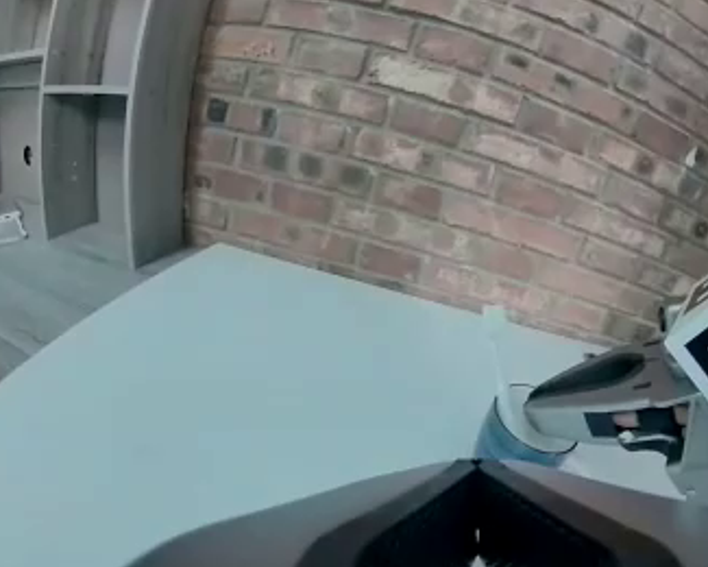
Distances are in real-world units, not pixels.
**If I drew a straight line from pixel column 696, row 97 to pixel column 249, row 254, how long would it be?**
around 80.6 centimeters

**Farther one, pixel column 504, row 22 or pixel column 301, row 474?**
pixel column 504, row 22

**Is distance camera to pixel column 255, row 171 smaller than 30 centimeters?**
no

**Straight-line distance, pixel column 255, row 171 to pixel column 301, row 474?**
around 47.1 centimeters

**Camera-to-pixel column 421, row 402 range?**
around 35.3 centimeters

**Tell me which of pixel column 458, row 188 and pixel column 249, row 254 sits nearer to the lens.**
pixel column 458, row 188

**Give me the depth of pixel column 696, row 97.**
around 29.8 centimeters

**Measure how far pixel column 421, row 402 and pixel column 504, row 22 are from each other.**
around 52.5 centimeters

